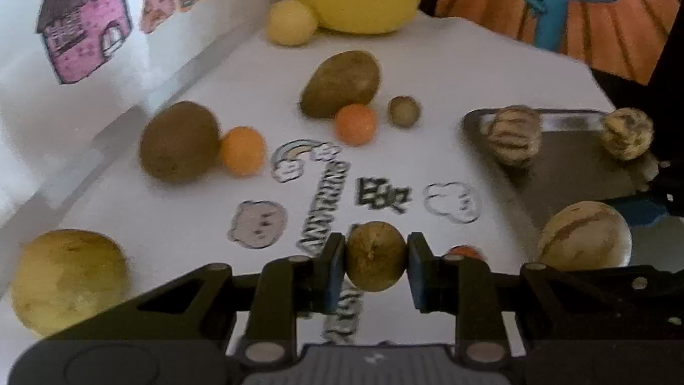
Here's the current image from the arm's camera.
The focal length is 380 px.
Suppose the photo fades out column by column, beginning on the right. Is the metal tray seen at x=573, y=169 gone before the middle of the picture?
1) no
2) yes
2
With focus locked on the small brownish-green fruit seen at x=404, y=109, does the small round olive-brown fruit seen at x=376, y=247 sit in front of the focus or behind the focus?
1) in front of the focus
2) behind the focus
1
Once the picture is rotated 180 degrees, which would have the larger top-origin y pixel value, the small brownish-green fruit seen at x=404, y=109 or the small round olive-brown fruit seen at x=376, y=247?
1) the small brownish-green fruit
2) the small round olive-brown fruit
1
To push the metal tray seen at x=573, y=169 off the nearer of the photo's left and right edges, which side of it do I poke, right or left?
1) right
2) left
2
First claim: the small round olive-brown fruit seen at x=376, y=247 is closer to the camera than the small brownish-green fruit seen at x=404, y=109. Second claim: the small brownish-green fruit seen at x=404, y=109 is closer to the camera than the small round olive-brown fruit seen at x=376, y=247. Which should be accepted, the first claim or the second claim?
1) the first claim
2) the second claim
1
